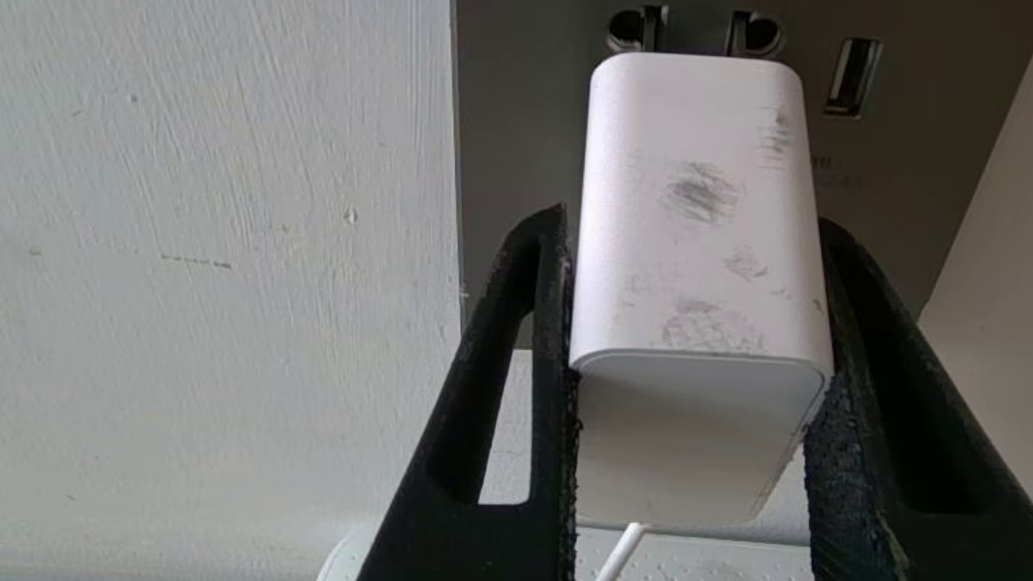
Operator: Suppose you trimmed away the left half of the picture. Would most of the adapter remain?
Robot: yes
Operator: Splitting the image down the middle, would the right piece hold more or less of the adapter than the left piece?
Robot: more
